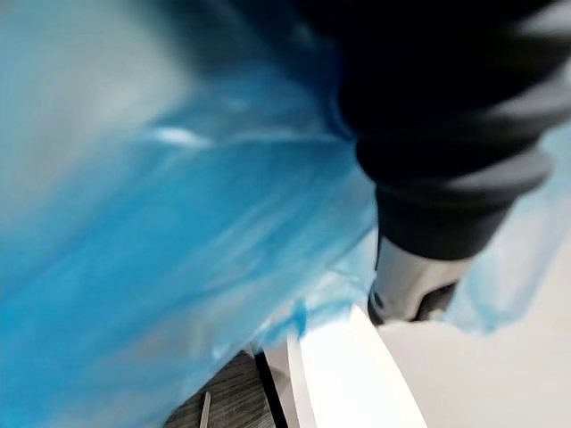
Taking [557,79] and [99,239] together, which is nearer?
[557,79]

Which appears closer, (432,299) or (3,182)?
(3,182)

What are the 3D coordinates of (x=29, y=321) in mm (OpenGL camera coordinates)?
(-90, -34, -90)

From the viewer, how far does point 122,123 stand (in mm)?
82

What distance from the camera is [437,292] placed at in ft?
0.338

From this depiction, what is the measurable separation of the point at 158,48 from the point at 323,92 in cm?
4.9

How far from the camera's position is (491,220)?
0.199ft

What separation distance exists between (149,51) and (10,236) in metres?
0.067

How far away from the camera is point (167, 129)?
0.291ft

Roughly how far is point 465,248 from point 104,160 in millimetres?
106

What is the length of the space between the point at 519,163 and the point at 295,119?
0.066 metres

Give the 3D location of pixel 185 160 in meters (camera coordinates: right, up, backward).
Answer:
(-0.038, 0.021, -0.095)

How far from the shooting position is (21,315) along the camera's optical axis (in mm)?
88

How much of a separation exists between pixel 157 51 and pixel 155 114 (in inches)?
0.70

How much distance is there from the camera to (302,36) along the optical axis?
0.076 meters

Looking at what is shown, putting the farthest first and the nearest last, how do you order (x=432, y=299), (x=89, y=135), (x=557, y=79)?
(x=432, y=299), (x=89, y=135), (x=557, y=79)

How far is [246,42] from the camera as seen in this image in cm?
7.8

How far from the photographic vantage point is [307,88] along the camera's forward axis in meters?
0.087

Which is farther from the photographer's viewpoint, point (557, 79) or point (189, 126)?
point (189, 126)

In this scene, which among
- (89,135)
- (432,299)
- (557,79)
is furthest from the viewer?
(432,299)

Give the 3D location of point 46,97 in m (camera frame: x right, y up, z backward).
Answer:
(-0.065, 0.032, -0.071)

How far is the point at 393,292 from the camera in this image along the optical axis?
0.355ft
